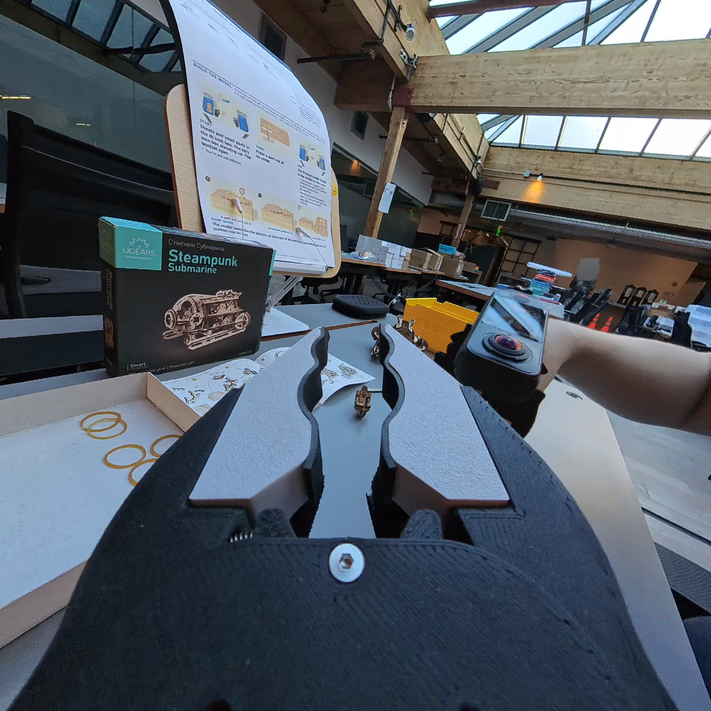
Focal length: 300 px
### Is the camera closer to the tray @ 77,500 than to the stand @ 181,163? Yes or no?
yes

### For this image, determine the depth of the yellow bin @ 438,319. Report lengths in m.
Somewhere near 0.709 metres.

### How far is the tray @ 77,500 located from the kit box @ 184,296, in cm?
22.3 centimetres or so.

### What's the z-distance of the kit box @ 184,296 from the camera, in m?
It's 0.352 metres away.

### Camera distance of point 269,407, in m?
It's roughly 0.088 metres from the lens.

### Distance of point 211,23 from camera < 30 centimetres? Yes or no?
no

